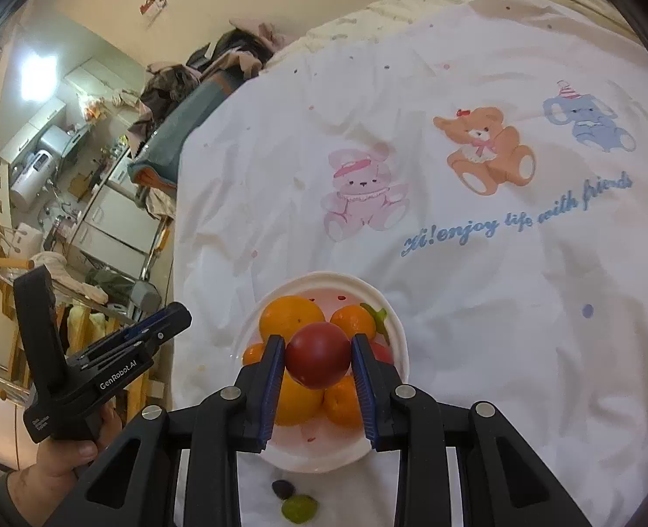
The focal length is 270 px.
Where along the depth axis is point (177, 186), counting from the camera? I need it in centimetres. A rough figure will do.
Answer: ~48 cm.
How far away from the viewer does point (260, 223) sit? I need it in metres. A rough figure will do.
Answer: ~0.38 m.
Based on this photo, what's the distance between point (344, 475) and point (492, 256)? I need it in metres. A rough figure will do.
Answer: ~0.23 m.
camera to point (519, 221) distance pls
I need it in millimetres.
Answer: ~193 mm.
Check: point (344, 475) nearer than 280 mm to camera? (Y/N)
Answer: Y.
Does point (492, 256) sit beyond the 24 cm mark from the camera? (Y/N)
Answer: N.
